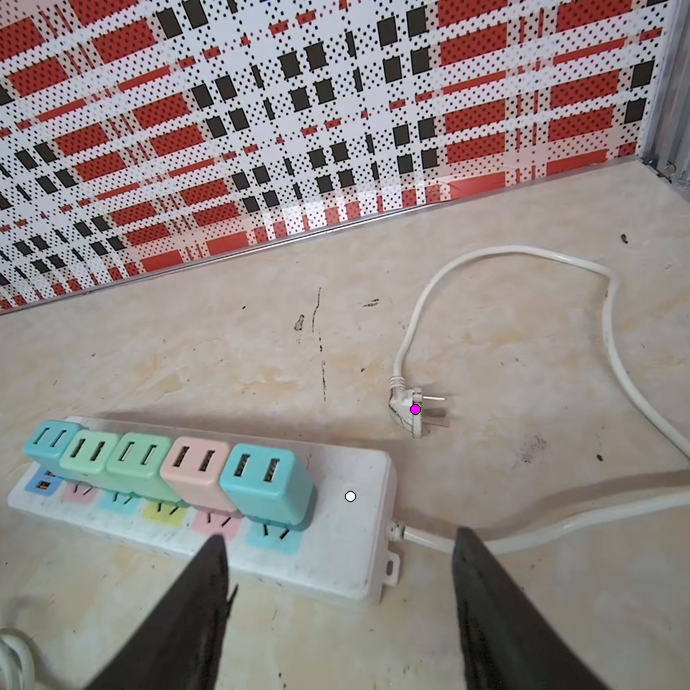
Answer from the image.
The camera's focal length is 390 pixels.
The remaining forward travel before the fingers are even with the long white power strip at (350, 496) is 10.1 centimeters.
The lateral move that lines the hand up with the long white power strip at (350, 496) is 1.1 centimeters to the right.
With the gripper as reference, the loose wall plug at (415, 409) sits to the right.
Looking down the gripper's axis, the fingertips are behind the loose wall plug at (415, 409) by 14.7 centimeters.
